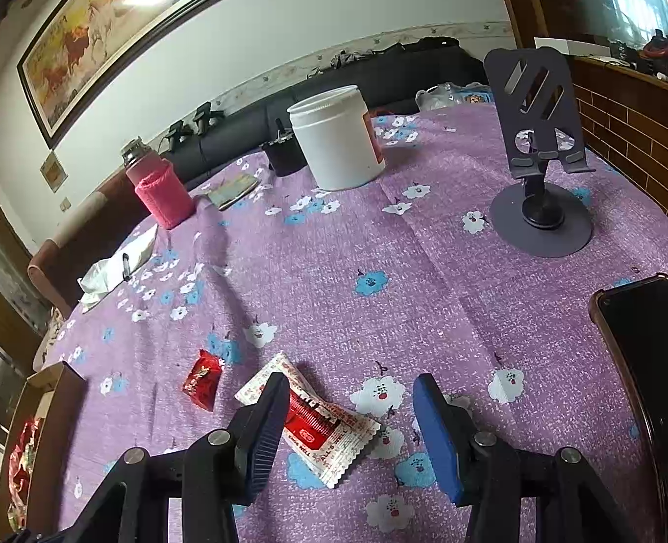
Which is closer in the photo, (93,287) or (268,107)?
(93,287)

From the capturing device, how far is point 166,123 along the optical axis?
4.751 ft

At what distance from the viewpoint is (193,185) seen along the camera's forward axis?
4.635 feet

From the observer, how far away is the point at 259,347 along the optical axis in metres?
0.198

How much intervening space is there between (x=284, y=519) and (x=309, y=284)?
160mm

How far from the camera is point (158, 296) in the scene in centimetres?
30.9

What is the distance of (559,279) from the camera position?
0.148 metres

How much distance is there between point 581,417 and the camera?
90 millimetres

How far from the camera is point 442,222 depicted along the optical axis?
0.737 feet

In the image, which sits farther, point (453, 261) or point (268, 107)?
point (268, 107)

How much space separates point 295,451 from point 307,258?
15.5 cm

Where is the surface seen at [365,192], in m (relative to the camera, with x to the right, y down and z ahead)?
(0.032, -0.081, 0.302)

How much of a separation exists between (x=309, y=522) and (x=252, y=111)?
1.546m

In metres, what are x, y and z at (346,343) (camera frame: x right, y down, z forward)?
(0.007, 0.043, 0.175)

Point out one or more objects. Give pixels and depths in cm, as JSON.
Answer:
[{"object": "small red candy", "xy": [201, 378], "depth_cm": 17.2}, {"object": "white jar", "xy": [336, 135], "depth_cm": 28.7}, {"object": "pink sleeved bottle", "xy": [159, 188], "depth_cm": 44.6}, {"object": "pen", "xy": [126, 268], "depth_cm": 44.7}, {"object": "grey phone stand", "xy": [541, 158], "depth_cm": 14.4}]

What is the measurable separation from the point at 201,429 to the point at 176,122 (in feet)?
5.898

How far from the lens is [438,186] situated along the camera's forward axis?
0.265m

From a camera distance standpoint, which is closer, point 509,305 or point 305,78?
point 509,305
